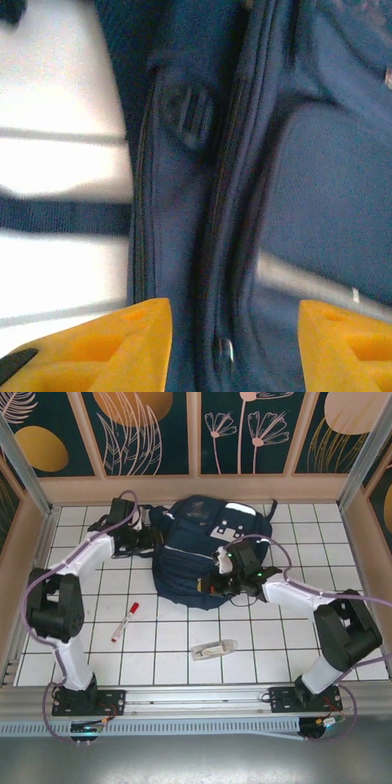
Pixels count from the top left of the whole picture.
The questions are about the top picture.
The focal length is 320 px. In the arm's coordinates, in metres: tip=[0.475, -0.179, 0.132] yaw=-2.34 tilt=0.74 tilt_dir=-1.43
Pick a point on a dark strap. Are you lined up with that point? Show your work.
Dark strap: pixel (50, 214)
Spot straight below the gripper: (157, 280)
Error right in the image ~ -0.048 m
Error up in the image ~ 0.034 m
Image right, in the arm's axes = (cos(yaw), sin(yaw)) = (cos(-2.34), sin(-2.34)) = (-0.696, -0.718)
Image up, in the arm's axes = (-sin(yaw), cos(yaw)) = (0.718, -0.696)
Move = error right * image right + error up * image up = -0.048 * (-0.696, -0.718) + 0.034 * (0.718, -0.696) = (0.058, 0.011) m
Goal = tip + move = (0.475, -0.179) + (0.058, 0.011) = (0.533, -0.168) m
Distance to move = sqrt(0.058**2 + 0.011**2) = 0.059 m
Lined up (within 0.02 m)? 0.059 >= 0.02, so no
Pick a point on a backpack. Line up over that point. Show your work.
Backpack: pixel (361, 212)
Spot straight below the gripper: (157, 280)
Error right in the image ~ 0.122 m
Error up in the image ~ 0.036 m
Image right, in the arm's axes = (cos(yaw), sin(yaw)) = (cos(-2.34), sin(-2.34)) = (-0.696, -0.718)
Image up, in the arm's axes = (-sin(yaw), cos(yaw)) = (0.718, -0.696)
Move = error right * image right + error up * image up = 0.122 * (-0.696, -0.718) + 0.036 * (0.718, -0.696) = (-0.059, -0.113) m
Goal = tip + move = (0.475, -0.179) + (-0.059, -0.113) = (0.416, -0.292) m
Distance to move = sqrt((-0.059)**2 + (-0.113)**2) = 0.127 m
Lined up before moving (within 0.02 m)? 0.127 >= 0.02, so no
